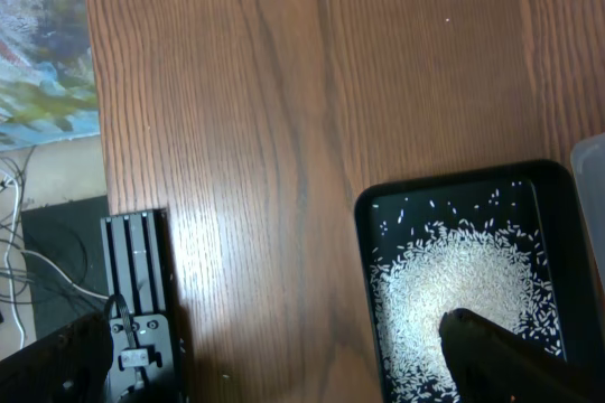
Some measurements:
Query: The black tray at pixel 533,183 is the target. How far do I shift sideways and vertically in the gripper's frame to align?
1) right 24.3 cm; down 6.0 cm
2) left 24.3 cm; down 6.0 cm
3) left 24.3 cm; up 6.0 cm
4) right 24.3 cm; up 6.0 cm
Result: 1)
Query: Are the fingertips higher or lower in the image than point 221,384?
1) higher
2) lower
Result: 1)
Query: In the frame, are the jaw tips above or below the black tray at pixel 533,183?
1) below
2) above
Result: 1)
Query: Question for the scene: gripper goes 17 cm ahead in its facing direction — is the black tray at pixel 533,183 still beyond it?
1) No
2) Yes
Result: 2)
